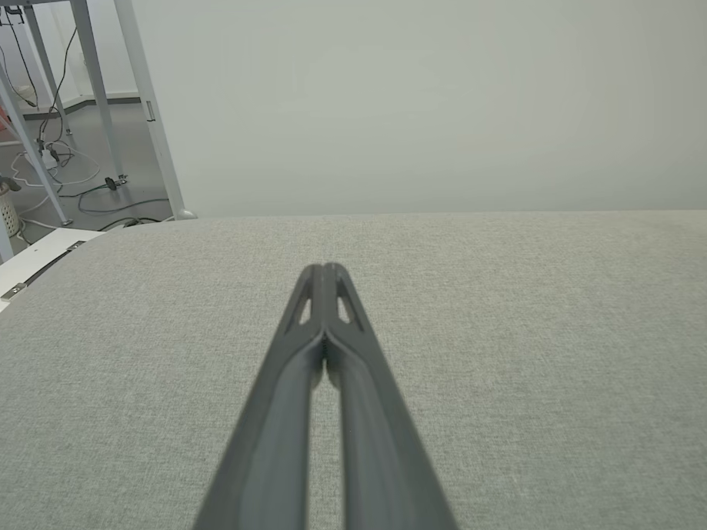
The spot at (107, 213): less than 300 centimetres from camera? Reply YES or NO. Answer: YES
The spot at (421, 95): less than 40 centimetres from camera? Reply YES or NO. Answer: NO
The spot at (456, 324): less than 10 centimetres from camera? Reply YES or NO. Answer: NO
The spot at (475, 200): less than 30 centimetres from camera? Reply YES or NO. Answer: NO
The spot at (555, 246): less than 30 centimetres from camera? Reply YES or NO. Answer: NO
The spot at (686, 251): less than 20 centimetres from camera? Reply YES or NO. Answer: NO
